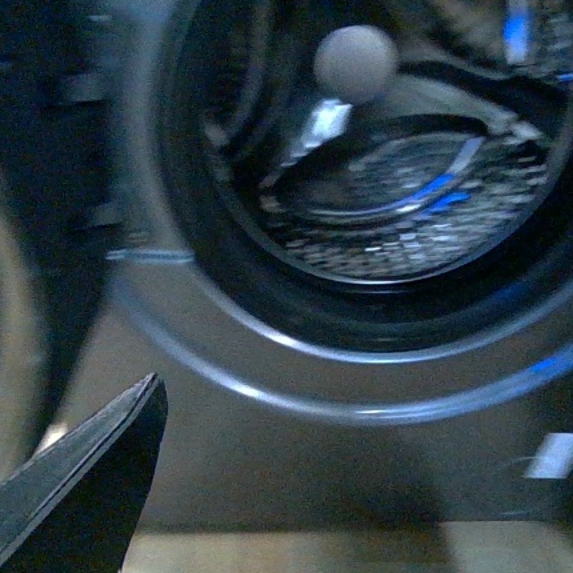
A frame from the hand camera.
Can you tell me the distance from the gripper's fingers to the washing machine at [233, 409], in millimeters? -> 443 millimeters
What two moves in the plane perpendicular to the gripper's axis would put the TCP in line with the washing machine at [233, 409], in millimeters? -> 100 millimeters to the left / 289 millimeters down
